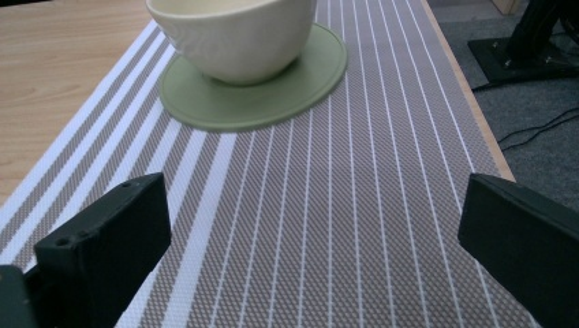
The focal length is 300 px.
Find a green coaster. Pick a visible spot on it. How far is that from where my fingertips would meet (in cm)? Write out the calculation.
Where the fingertips would meet: at (312, 181), depth ≈ 11.2 cm
Green coaster: at (216, 105), depth ≈ 22.0 cm
Ahead = object depth - fingertip depth = 22.0 - 11.2 = 10.8 cm
Right of the fingertips ≈ -6.2 cm
Down from the fingertips ≈ -4.9 cm
Total distance = √(ahead² + right² + down²) = √(10.8² + (-6.2)² + (-4.9)²) = 13.4 cm
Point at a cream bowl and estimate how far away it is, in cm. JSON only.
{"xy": [239, 37], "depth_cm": 17.7}
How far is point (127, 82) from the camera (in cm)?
27.1
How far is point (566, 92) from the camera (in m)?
1.090
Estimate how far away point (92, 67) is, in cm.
30.2
